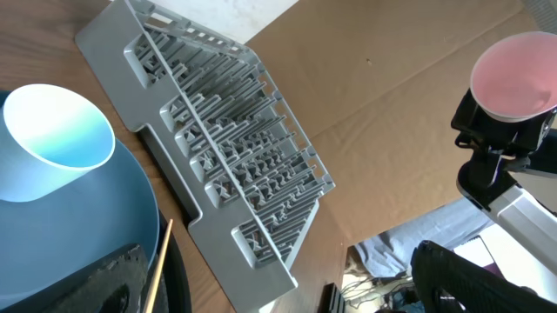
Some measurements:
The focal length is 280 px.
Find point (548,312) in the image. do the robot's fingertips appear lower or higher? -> Higher.
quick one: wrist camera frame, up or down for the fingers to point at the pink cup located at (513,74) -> Up.
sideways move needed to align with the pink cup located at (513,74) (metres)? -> 0.210 metres right.
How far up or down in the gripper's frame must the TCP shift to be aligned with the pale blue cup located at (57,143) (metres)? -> 0.030 metres down.
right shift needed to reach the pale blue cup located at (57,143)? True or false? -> False.
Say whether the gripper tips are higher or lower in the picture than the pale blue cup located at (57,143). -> Lower.
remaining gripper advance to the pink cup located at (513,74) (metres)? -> 0.188 metres.
